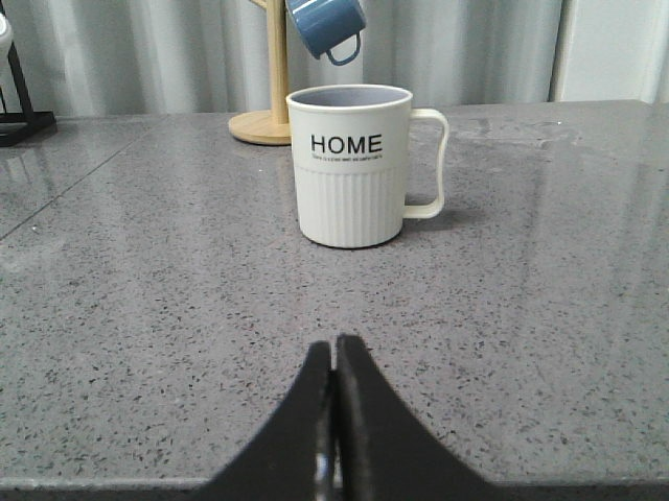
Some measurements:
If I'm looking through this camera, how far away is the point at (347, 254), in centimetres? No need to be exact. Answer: Depth: 35 cm.
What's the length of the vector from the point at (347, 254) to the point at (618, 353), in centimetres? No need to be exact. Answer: Somewhere around 17 cm.
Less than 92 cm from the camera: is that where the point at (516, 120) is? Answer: yes
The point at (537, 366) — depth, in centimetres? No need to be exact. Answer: 24 cm or so.
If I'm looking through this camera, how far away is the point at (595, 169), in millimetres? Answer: I'd say 489 mm.
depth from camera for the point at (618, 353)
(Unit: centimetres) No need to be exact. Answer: 25 cm, roughly.
